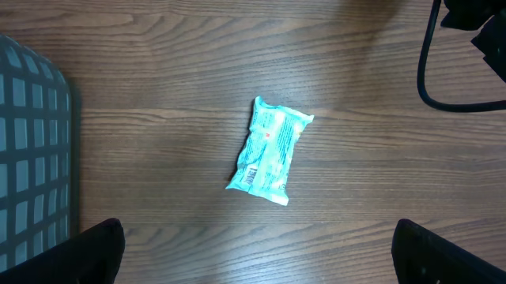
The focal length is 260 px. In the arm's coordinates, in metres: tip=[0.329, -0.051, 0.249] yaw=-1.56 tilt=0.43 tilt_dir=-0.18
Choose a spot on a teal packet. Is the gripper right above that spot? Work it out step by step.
Teal packet: at (278, 125)
Going straight down, the gripper lands at: (236, 162)
Offset right in the picture: about 0.052 m
Offset up in the picture: about 0.049 m
Picture right, in the arm's axes = (cos(yaw), sin(yaw)) = (cos(-1.56), sin(-1.56)) = (0.011, -1.000)
Picture up, in the arm's axes = (-sin(yaw), cos(yaw)) = (1.000, 0.011)
Move = offset right * picture right + offset up * picture up = 0.052 * (0.011, -1.000) + 0.049 * (1.000, 0.011) = (0.050, -0.051) m
Goal = tip + move = (0.329, -0.051) + (0.050, -0.051) = (0.379, -0.102) m
Distance to move = sqrt(0.050^2 + (-0.051)^2) = 0.071 m
Lined up (within 0.02 m)? 0.071 >= 0.02, so no
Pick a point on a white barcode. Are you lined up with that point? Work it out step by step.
White barcode: at (251, 173)
Going straight down, the gripper lands at: (236, 162)
Offset right in the picture: about 0.019 m
Offset up in the picture: about -0.012 m
Picture right, in the arm's axes = (cos(yaw), sin(yaw)) = (cos(-1.56), sin(-1.56)) = (0.011, -1.000)
Picture up, in the arm's axes = (-sin(yaw), cos(yaw)) = (1.000, 0.011)
Move = offset right * picture right + offset up * picture up = 0.019 * (0.011, -1.000) + (-0.012) * (1.000, 0.011) = (-0.012, -0.019) m
Goal = tip + move = (0.329, -0.051) + (-0.012, -0.019) = (0.317, -0.070) m
Distance to move = sqrt((-0.012)^2 + (-0.019)^2) = 0.022 m
Lined up (within 0.02 m)? 0.022 >= 0.02, so no
